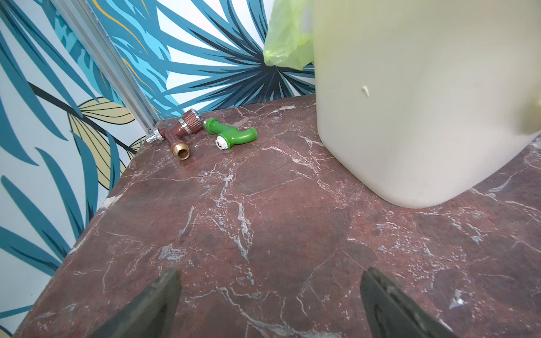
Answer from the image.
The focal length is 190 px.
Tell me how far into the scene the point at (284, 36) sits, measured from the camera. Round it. 15 cm
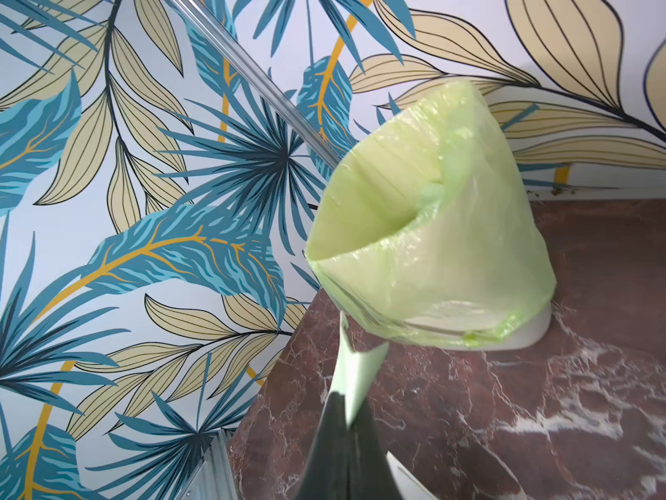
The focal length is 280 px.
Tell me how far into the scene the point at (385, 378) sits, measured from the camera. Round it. 48 cm
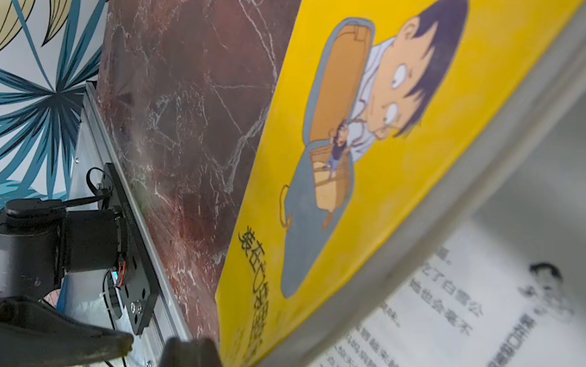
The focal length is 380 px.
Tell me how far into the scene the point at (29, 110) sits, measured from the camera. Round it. 55 cm
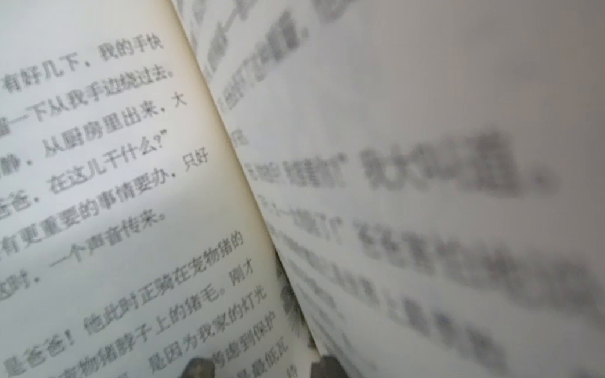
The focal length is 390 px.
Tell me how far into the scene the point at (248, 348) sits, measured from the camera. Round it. 10 cm
